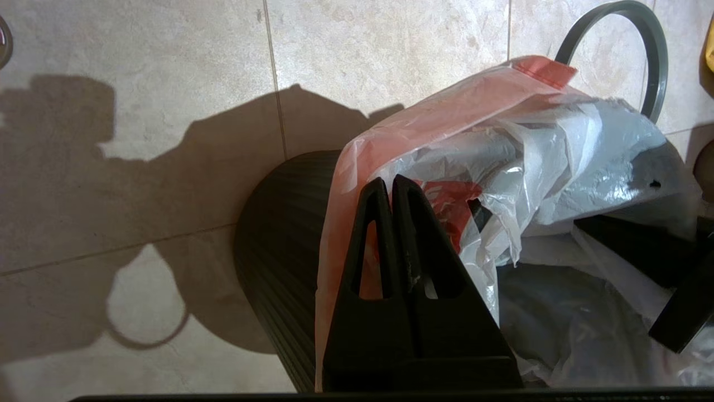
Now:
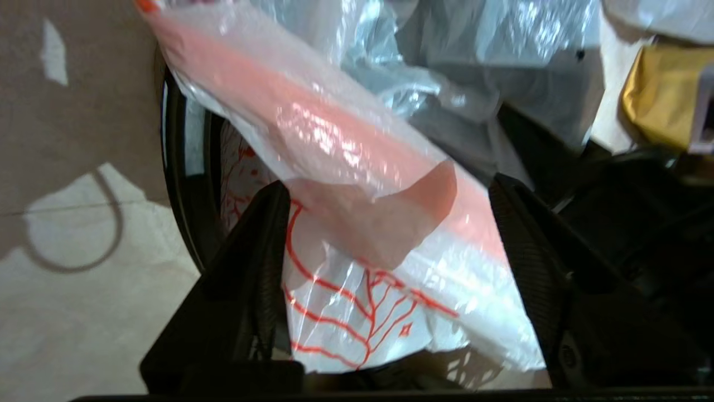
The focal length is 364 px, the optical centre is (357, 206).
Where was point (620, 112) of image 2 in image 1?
[707, 74]
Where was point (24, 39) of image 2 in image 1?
[75, 78]
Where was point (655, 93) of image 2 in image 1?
out of view
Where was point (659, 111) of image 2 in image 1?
out of view
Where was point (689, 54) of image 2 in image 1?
out of view
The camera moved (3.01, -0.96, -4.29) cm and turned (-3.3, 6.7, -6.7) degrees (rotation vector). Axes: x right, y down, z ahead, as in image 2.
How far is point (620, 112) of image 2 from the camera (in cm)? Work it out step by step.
In image 1: (707, 74)
Lens distortion: small
Without the rotation = (707, 74) rotated by (3.3, -6.7, 6.7) degrees = (651, 101)
Shift in x = 651 - 620 = 31 px
Pixels from centre = 651 - 357 = 294 px
Depth = (focal length · move right - pixels from centre · move ahead) / shift = (364 · 3.01 - 294 · (-4.29)) / 31 = (1095.64 - (-1261.26)) / 31 = 2356.9 / 31 = 76.0 cm
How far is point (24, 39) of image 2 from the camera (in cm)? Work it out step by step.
In image 1: (75, 78)
Lens distortion: small
Without the rotation = (75, 78) rotated by (3.3, -6.7, 6.7) degrees = (12, -1)
Shift in y = -1 - 39 = -40 px
Pixels from centre = -1 - 206 = -207 px
Depth = (focal length · move down - pixels from centre · move ahead) / shift = (364 · (-0.96) - (-207) · (-4.29)) / (-40) = (-349.44 - 888.03) / (-40) = -1237.47 / (-40) = 30.9 cm
